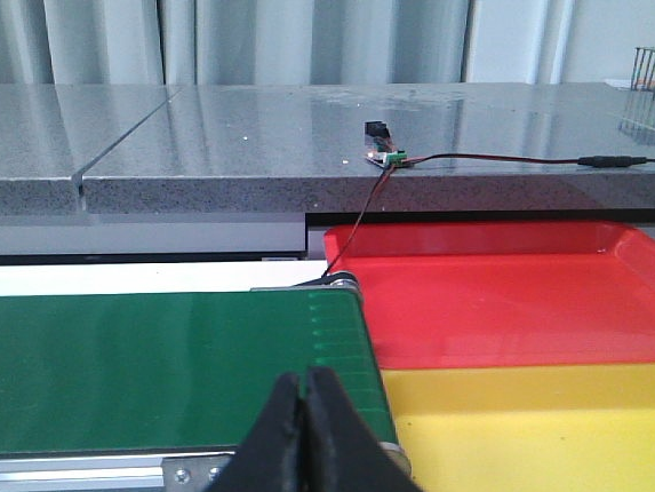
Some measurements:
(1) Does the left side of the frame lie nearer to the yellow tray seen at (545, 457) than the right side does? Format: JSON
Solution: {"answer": "no"}
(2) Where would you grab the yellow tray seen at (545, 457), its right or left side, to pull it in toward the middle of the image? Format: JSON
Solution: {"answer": "left"}
